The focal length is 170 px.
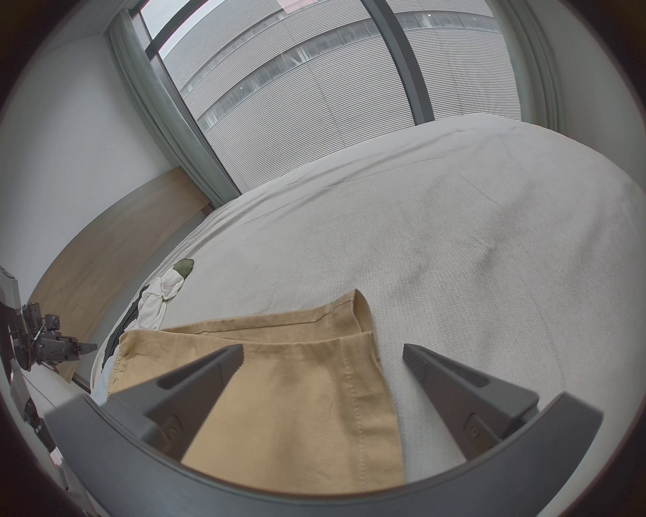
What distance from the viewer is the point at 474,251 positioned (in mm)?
120

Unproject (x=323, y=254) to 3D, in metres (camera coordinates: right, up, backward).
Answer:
(0.001, 0.006, -0.211)

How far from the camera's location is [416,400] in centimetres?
7.2

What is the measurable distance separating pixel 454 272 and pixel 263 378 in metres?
0.17

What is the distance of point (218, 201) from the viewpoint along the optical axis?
47.34 inches

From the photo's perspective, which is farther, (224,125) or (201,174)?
(201,174)

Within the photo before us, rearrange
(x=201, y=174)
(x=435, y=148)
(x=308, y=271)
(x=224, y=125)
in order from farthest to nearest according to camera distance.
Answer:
(x=201, y=174) → (x=224, y=125) → (x=435, y=148) → (x=308, y=271)

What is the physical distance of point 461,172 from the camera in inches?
8.45

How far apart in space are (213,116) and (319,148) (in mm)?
820

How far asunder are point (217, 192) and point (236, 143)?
383 millimetres

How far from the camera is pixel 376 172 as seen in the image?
342mm

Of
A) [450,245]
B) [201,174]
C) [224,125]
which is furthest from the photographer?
[201,174]

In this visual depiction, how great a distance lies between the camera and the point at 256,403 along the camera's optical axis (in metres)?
0.11

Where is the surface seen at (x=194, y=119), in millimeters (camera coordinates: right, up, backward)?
(-955, 1048, -891)

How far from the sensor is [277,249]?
0.901ft

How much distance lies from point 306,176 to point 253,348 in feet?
1.95

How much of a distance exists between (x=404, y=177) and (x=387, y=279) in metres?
0.23

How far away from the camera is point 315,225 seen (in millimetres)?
278

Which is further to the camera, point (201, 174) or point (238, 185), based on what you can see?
point (238, 185)

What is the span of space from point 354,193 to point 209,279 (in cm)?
33.8

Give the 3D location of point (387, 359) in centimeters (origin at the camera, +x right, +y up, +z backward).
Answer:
(4.1, -6.3, -9.7)

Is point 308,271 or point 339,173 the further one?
point 339,173

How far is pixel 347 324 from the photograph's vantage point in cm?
11.5
